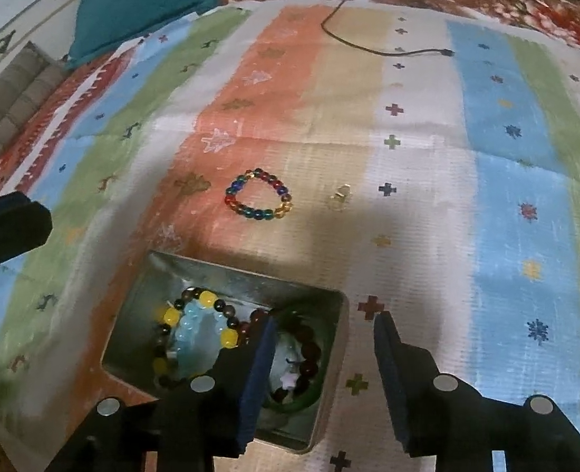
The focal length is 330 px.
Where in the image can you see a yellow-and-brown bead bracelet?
(208, 296)

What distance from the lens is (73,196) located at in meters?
0.358

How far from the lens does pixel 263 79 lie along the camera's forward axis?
0.405m

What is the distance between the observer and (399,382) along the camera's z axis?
7.8 cm

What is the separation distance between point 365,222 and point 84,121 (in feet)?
1.633

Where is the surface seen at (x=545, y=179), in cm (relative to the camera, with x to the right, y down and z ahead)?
(26.0, -6.1, 25.3)

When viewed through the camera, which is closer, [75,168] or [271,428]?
[271,428]

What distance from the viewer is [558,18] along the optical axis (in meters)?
0.433

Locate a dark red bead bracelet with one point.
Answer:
(310, 352)

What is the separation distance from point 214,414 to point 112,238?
284 mm

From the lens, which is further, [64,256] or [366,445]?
[64,256]

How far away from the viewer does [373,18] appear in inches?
18.66

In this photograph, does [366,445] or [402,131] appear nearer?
[366,445]

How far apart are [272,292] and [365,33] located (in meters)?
0.455

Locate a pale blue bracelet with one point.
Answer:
[196,338]

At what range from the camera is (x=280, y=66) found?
417mm

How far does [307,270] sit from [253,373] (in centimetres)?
17.2

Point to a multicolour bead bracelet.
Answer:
(257, 195)

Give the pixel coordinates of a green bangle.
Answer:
[296,401]

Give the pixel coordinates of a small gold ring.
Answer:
[341,198]

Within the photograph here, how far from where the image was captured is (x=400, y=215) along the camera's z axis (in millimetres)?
267

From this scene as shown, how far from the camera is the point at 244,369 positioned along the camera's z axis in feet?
0.288

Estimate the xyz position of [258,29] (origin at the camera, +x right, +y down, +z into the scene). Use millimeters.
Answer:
(-67, -369, 497)
